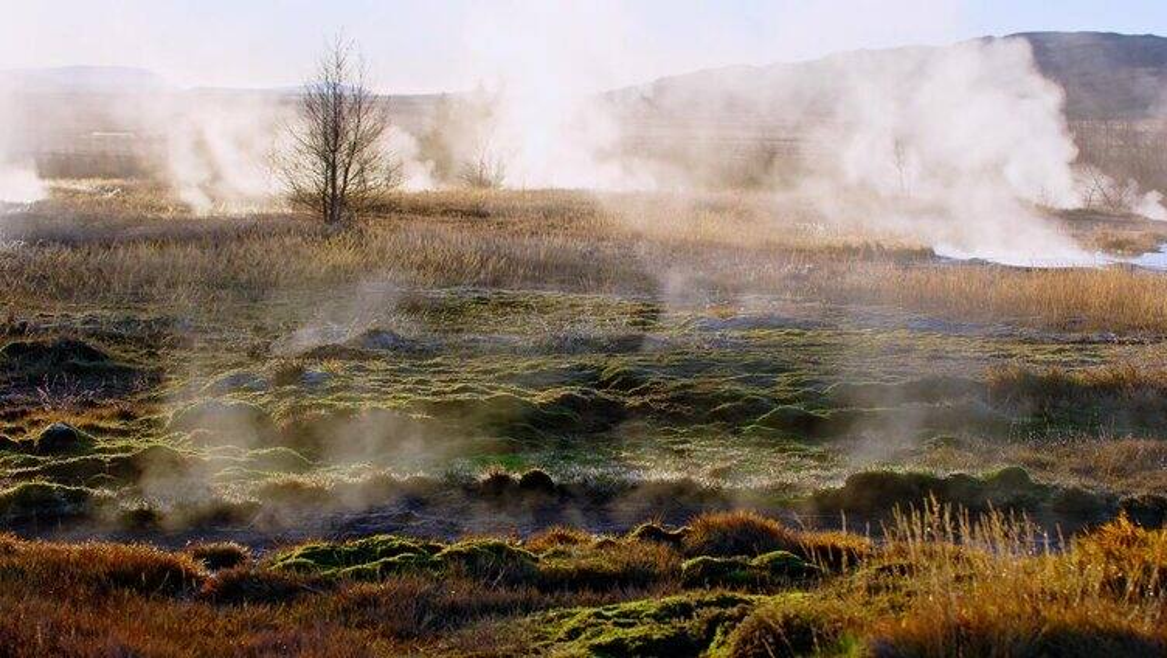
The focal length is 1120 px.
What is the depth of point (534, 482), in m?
11.242
